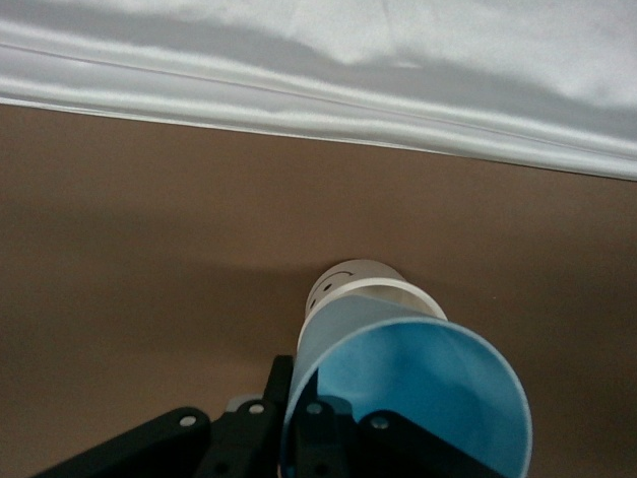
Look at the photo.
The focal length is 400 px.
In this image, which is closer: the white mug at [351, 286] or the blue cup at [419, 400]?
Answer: The blue cup, I think.
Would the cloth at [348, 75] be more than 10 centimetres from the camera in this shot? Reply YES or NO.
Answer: YES
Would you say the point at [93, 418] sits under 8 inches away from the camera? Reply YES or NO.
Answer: NO
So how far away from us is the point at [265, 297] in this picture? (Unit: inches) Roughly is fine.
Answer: It's about 12 inches away.
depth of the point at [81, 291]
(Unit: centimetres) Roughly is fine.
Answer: I'd say 31 centimetres.
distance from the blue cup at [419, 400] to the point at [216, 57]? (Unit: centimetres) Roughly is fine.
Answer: Somewhere around 26 centimetres.
